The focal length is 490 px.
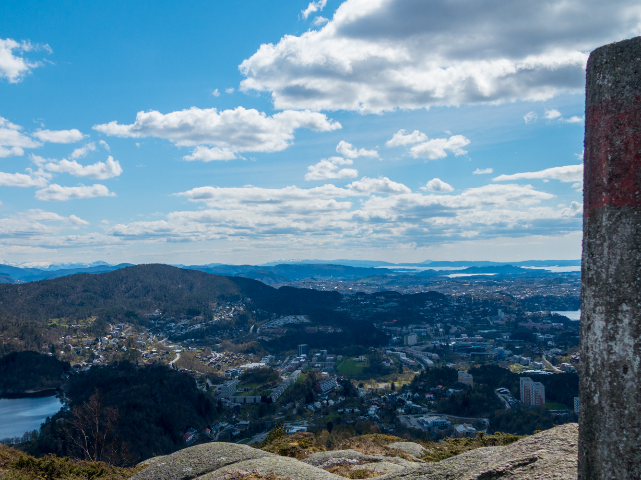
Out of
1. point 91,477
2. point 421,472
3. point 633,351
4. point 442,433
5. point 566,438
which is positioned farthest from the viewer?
point 442,433

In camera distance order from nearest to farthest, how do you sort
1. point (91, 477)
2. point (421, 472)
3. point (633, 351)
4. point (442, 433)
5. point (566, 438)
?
point (633, 351), point (566, 438), point (421, 472), point (91, 477), point (442, 433)

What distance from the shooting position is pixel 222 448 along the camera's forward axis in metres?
12.0

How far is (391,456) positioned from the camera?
46.1 ft

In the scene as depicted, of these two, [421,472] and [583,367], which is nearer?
[583,367]

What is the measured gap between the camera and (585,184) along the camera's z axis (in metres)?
3.49

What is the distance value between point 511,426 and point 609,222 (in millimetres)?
80760

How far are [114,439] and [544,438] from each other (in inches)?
2191

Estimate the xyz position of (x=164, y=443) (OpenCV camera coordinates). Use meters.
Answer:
(-25.00, 32.65, 75.98)

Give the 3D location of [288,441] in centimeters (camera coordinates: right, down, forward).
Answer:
(-143, 881, 2084)

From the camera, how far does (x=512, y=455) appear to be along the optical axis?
571 cm

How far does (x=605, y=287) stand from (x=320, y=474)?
25.7 feet

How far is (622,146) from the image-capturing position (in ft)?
10.7

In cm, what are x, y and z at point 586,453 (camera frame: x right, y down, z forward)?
(180, 146, 330)

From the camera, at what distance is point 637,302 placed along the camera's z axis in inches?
121

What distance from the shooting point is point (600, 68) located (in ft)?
11.3

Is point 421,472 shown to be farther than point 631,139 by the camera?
Yes

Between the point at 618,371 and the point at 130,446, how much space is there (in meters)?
77.7

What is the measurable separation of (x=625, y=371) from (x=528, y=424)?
259 feet

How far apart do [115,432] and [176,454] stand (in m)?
58.5

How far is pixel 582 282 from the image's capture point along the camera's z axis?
345 centimetres

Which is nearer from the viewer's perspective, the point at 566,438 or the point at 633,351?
the point at 633,351

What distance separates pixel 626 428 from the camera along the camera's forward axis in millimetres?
3078
